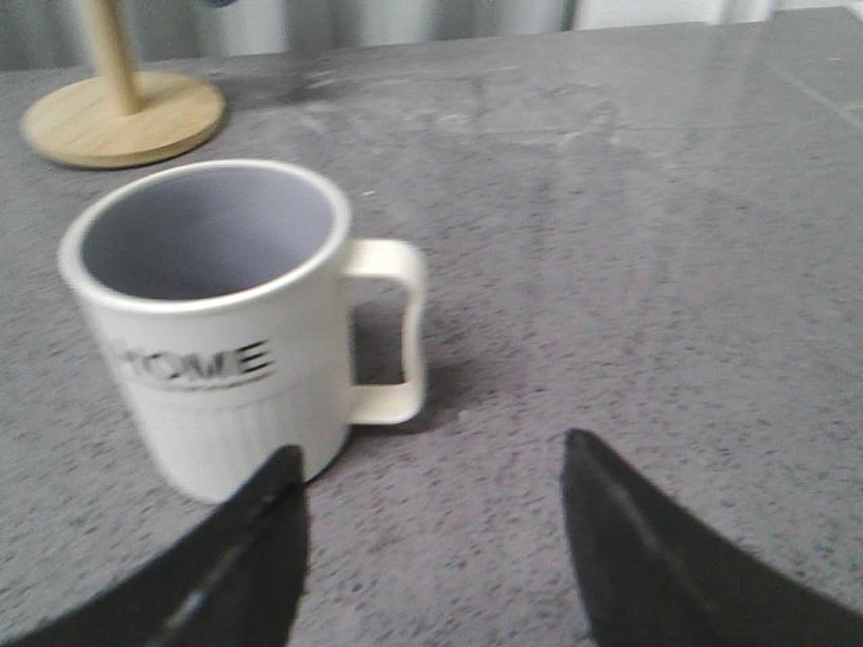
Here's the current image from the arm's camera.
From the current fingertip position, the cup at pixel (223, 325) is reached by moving 2.1 inches to the left, 0.4 inches up and 2.2 inches forward.
